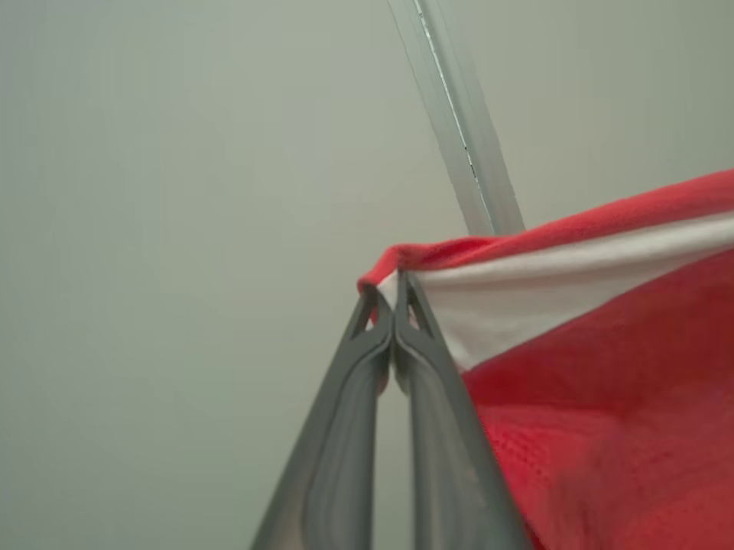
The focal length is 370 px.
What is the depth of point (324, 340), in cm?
42.8
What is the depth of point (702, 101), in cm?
46.2
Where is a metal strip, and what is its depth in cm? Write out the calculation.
Location: (459, 137)
Edge pixels: (431, 123), (486, 105)
Apparent size = √((486 − 431)² + (123 − 105)²) = 58 px
Actual size ≈ 7.0 cm
Distance from the camera = focal length × actual size / apparent size = 370 × 7.0 / 58 = 44.7 cm
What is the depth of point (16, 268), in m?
0.38
